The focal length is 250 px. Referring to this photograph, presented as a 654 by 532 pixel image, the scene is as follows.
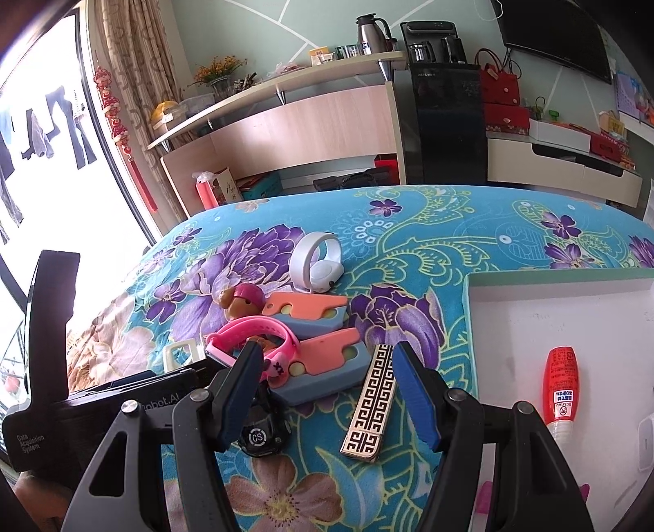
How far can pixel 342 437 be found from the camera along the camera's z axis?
135mm

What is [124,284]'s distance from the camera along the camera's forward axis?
34.8 centimetres

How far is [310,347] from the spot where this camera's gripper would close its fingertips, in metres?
0.038

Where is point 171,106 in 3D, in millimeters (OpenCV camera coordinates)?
(-857, -973, 936)

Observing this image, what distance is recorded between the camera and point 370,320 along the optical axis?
0.202 meters

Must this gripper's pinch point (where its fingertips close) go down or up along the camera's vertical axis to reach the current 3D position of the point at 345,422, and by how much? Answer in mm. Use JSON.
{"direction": "down", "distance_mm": 54}

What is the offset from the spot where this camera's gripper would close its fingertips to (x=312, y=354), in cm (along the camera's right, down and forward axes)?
(-1.0, 1.2, 3.2)

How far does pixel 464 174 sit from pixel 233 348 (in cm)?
125.9

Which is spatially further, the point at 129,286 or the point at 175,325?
the point at 129,286

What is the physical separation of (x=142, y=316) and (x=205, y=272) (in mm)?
110

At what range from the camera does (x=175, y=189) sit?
1207 mm

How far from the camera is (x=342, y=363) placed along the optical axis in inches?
6.17

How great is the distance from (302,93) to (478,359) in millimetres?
1669

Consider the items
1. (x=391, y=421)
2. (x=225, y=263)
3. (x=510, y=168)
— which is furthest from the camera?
(x=510, y=168)

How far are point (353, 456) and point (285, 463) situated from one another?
0.046 meters

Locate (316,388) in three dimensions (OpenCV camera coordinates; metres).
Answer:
(-0.006, 0.068, 0.148)

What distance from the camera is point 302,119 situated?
3.963 ft

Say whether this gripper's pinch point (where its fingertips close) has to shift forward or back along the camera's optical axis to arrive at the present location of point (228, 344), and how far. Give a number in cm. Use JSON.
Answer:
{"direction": "forward", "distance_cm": 4.0}

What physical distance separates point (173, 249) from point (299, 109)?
1.192 meters

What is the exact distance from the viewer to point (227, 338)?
0.555ft

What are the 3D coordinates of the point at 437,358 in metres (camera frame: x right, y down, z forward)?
(0.079, 0.055, 0.160)

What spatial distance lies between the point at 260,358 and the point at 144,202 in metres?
1.563

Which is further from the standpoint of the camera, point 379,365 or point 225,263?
point 225,263

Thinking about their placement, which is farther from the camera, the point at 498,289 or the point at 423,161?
the point at 423,161

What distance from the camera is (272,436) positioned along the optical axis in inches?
5.03

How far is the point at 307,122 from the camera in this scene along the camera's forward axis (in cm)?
121.3

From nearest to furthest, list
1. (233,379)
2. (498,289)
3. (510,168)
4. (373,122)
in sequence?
(233,379) < (498,289) < (510,168) < (373,122)
